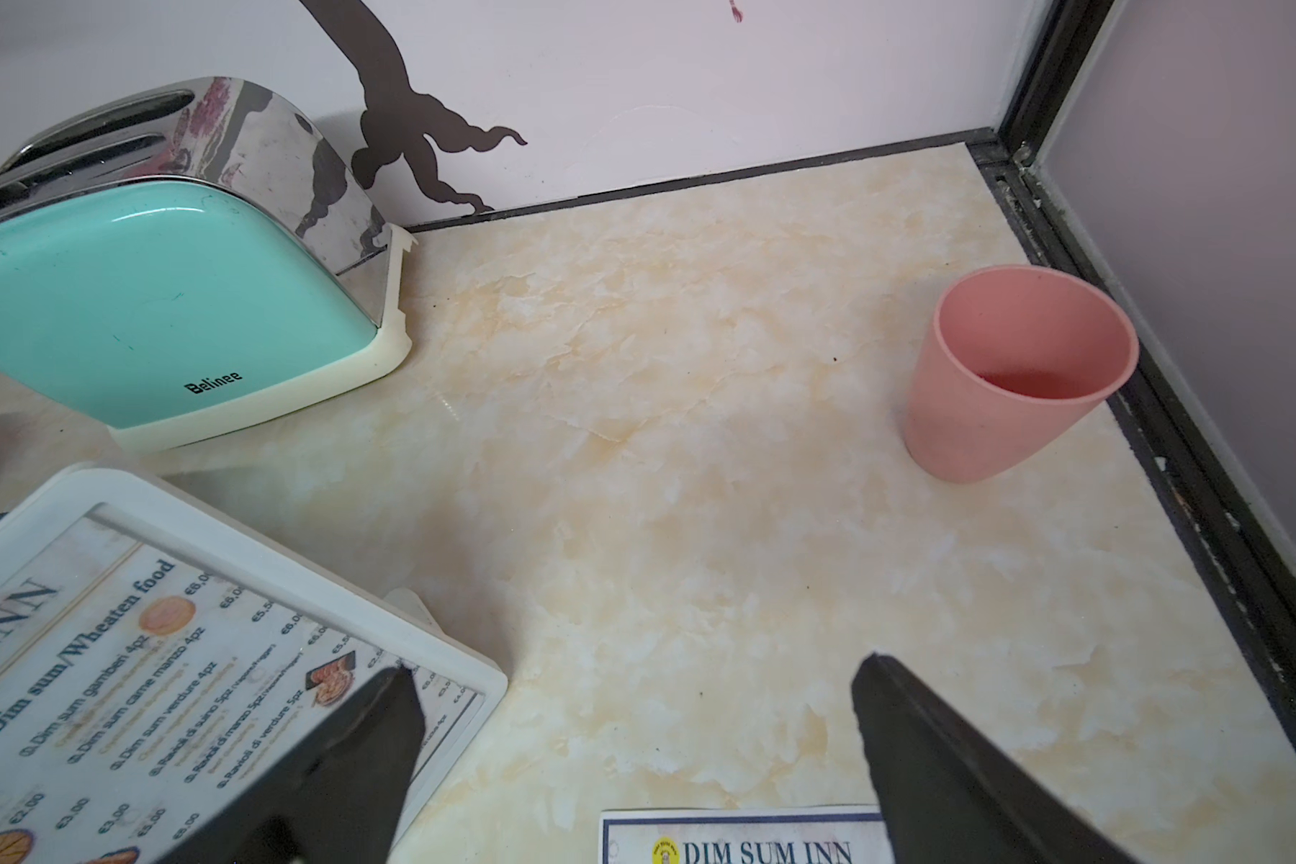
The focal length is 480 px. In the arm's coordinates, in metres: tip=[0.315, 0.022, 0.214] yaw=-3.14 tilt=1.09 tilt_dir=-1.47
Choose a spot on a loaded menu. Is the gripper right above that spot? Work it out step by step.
Loaded menu: at (150, 672)
Spot straight below the gripper: (711, 751)
Error right in the image ≈ -0.177 m
Error up in the image ≈ 0.013 m
Image right, in the arm's axes = (cos(yaw), sin(yaw)) = (cos(-3.14), sin(-3.14)) = (-1.000, -0.002)
Image up, in the arm's axes = (-sin(yaw), cos(yaw)) = (0.002, -1.000)
Move = error right × image right + error up × image up = -0.177 × (-1.000, -0.002) + 0.013 × (0.002, -1.000) = (0.177, -0.013) m
Goal = tip + move = (0.315, 0.022) + (0.177, -0.013) = (0.492, 0.009) m
Length of the move = √(0.177² + (-0.013)²) = 0.177 m
Lined up (within 0.02 m)? 0.177 ≥ 0.02, so no
